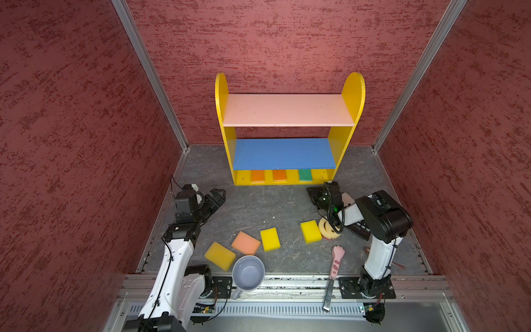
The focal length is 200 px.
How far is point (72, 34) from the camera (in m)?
0.565
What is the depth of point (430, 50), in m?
0.830
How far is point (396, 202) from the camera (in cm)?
55.6
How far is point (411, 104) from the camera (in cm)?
98.0
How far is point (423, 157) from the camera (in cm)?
89.6
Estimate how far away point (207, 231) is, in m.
0.895
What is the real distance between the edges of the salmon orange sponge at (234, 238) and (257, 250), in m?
0.110
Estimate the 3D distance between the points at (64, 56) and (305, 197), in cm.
98.6
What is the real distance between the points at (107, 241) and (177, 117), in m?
0.687
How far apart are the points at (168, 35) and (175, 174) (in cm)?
68.7
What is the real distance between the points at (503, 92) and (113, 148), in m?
1.259
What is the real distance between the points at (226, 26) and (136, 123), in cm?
53.5
